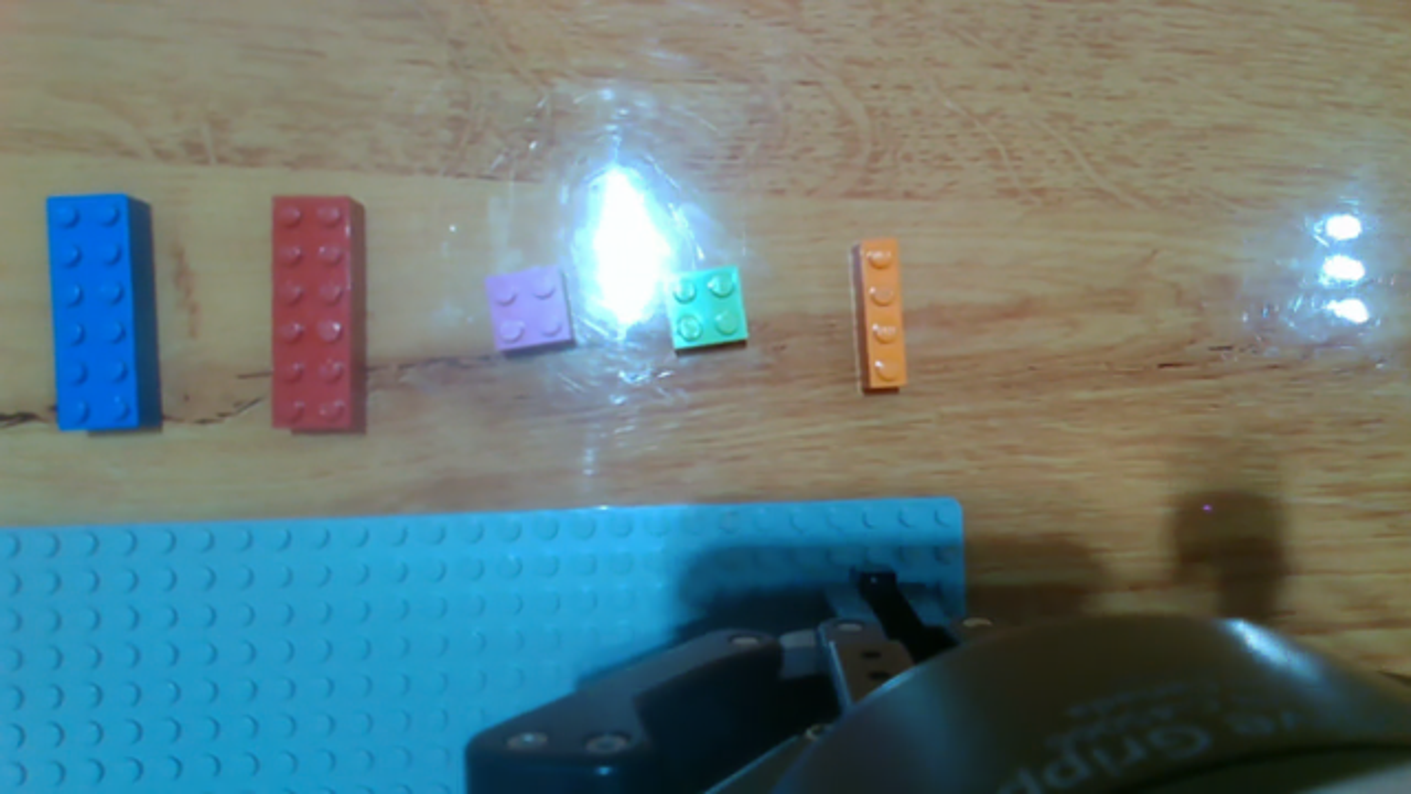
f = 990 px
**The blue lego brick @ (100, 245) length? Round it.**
approx. 5 centimetres

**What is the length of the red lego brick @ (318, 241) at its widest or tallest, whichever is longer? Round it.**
approx. 5 centimetres

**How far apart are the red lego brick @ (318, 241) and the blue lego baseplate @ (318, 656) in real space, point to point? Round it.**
approx. 9 centimetres

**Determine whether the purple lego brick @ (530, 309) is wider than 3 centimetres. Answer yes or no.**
no

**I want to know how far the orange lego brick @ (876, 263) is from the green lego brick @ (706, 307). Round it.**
approx. 4 centimetres

